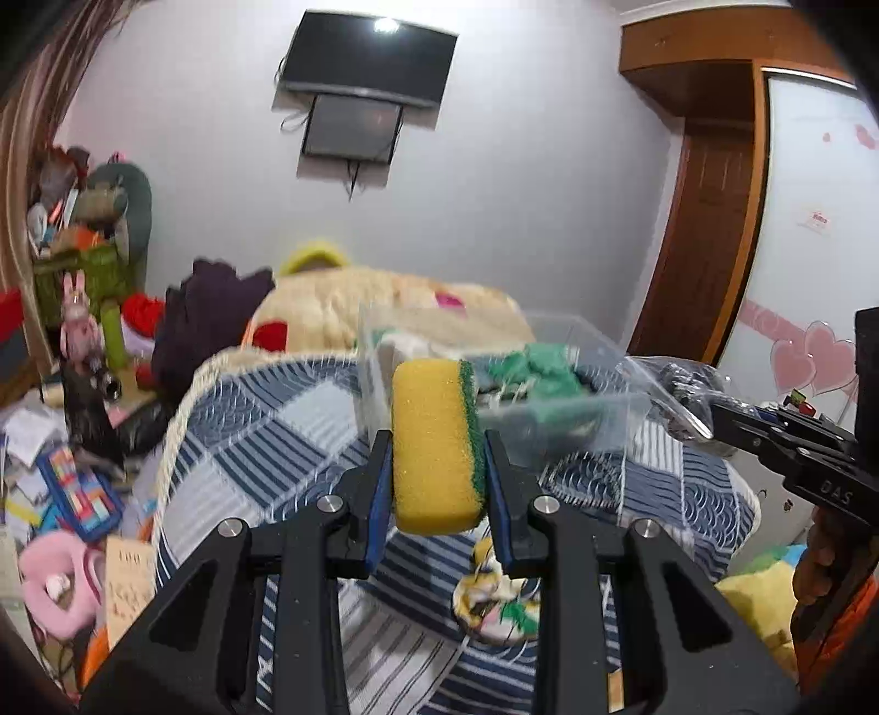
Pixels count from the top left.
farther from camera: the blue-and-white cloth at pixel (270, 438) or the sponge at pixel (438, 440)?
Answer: blue-and-white cloth
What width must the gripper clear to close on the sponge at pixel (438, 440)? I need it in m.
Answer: 0.030
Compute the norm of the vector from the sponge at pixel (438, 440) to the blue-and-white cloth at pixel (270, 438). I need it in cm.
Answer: 19.8
